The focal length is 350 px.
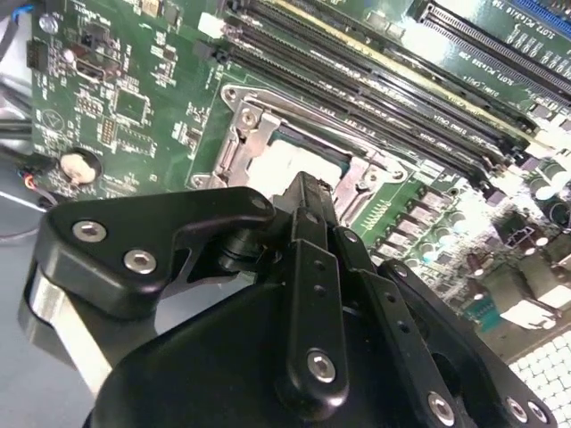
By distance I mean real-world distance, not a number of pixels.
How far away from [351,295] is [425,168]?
0.358 ft

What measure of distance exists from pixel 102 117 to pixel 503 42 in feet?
0.632

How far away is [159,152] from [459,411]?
181mm

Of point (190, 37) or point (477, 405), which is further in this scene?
point (190, 37)

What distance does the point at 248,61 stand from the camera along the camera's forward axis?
0.160 m

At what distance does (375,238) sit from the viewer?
0.215 m

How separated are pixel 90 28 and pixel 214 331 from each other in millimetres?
160

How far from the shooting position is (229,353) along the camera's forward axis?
6.5 cm

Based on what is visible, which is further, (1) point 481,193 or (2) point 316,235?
(1) point 481,193

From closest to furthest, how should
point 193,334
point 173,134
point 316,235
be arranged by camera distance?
1. point 193,334
2. point 316,235
3. point 173,134

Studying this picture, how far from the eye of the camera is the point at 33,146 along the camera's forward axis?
20.5 centimetres

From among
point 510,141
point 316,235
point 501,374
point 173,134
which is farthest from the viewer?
point 173,134

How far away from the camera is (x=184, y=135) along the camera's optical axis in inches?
7.44

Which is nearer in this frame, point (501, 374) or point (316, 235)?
point (501, 374)

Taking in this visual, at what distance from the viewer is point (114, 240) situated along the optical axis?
0.073 metres

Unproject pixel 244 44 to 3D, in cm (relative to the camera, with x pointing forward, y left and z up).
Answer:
(15.5, 1.7, 7.4)

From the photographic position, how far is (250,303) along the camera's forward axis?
0.079 meters

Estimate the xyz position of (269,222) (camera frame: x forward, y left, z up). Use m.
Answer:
(0.110, 0.004, -0.003)

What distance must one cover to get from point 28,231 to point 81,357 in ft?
0.584

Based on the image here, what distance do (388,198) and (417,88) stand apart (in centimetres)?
6.1

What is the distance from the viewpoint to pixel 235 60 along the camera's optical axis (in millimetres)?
158

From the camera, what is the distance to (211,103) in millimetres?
176

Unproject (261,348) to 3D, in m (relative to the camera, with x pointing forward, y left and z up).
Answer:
(0.069, 0.004, -0.027)
